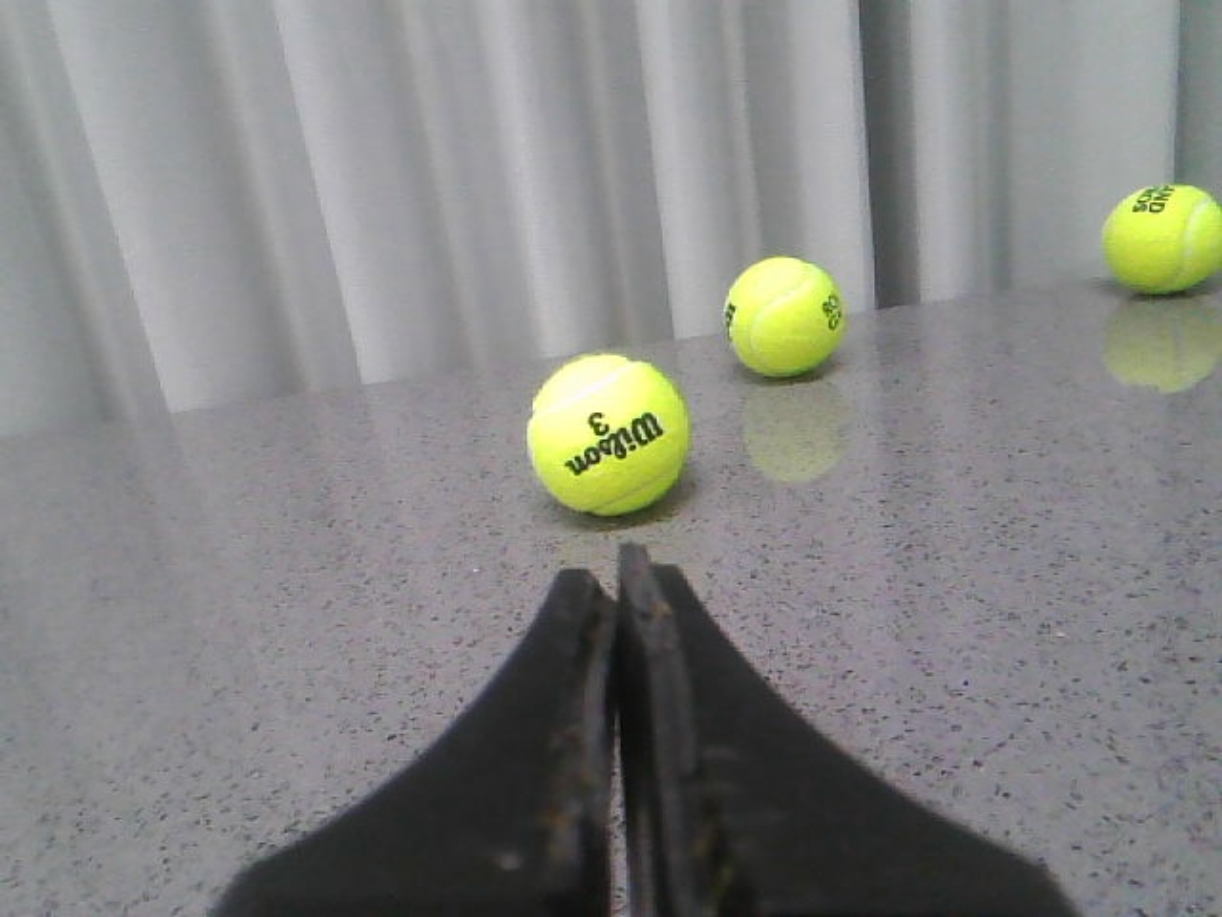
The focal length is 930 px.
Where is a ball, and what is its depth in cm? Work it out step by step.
Location: (608, 430)
Opposite edges: (527, 434), (688, 434)
Size in pixels = 688 - 527 = 161 px
Physical size: about 6.6 cm
Depth = focal length * physical size / size in pixels = 930 * 6.6 / 161 = 38.1 cm
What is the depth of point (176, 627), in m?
0.366
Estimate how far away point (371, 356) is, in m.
0.668
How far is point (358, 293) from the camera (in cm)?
65.2
